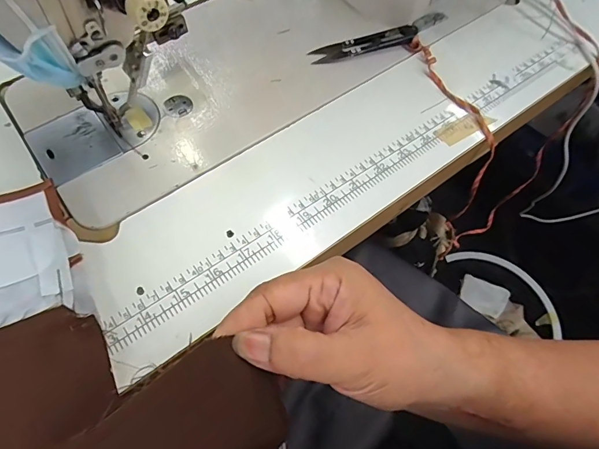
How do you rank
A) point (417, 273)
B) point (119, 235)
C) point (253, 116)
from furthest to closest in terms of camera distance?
point (417, 273) > point (253, 116) > point (119, 235)

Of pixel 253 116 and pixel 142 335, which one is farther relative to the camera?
pixel 253 116

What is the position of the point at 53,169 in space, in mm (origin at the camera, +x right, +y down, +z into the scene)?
(-189, -42, 319)

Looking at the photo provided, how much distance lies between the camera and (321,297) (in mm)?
207

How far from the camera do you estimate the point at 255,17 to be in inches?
16.41

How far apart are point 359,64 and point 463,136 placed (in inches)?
4.43

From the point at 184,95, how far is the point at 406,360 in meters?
0.280

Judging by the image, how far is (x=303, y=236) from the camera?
29.6 centimetres

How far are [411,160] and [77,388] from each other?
27.6 cm

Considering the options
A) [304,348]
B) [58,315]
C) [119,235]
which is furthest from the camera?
[119,235]

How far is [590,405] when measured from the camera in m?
0.237

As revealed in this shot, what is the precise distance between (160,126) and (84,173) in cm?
6.9

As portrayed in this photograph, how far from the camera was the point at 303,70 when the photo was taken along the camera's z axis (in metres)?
0.375

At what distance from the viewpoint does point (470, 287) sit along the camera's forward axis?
845 millimetres

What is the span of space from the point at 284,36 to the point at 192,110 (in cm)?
12.5

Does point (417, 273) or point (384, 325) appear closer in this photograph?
point (384, 325)

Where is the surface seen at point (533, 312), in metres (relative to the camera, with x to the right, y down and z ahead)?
(0.446, 0.168, 0.792)

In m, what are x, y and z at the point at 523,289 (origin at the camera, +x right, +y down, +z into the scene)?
(0.434, 0.125, 0.806)

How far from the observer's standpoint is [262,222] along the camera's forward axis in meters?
0.299

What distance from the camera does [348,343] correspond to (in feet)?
0.639

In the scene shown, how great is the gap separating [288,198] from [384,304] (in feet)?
0.416

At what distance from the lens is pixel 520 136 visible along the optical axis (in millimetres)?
815

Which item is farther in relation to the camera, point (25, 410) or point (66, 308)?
point (66, 308)
